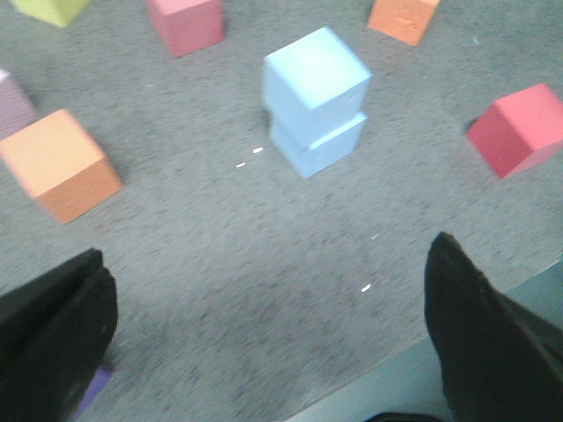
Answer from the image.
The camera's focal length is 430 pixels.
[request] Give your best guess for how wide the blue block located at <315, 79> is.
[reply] 8.2 centimetres.
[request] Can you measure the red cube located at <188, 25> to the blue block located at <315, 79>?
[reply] 18.6 centimetres.
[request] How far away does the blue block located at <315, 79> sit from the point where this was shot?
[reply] 32.8 centimetres.
